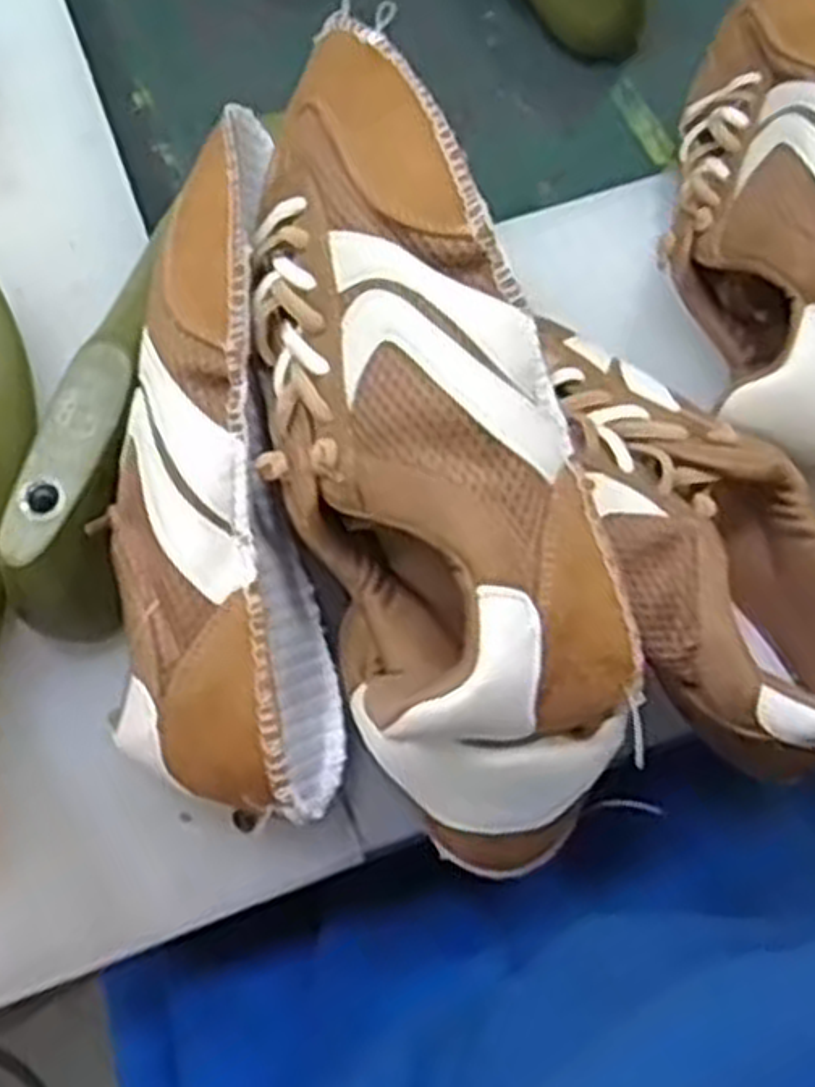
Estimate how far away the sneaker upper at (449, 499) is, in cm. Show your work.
Endpoints: (303, 77), (558, 852)
Actual span ≈ 26.7 cm
Span in pixels = sqrt((558 - 303)^2 + (852 - 77)^2) = 816 px
Focal length ≈ 1170 px
Depth = focal length * actual span / span in pixels = 1170 * 26.7 / 816 = 38.3 cm
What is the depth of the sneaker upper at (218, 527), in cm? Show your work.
Endpoints: (222, 113), (316, 822)
Actual span ≈ 25.2 cm
Span in pixels = sqrt((316 - 222)^2 + (822 - 113)^2) = 715 px
Depth = focal length * actual span / span in pixels = 1170 * 25.2 / 715 = 41.2 cm
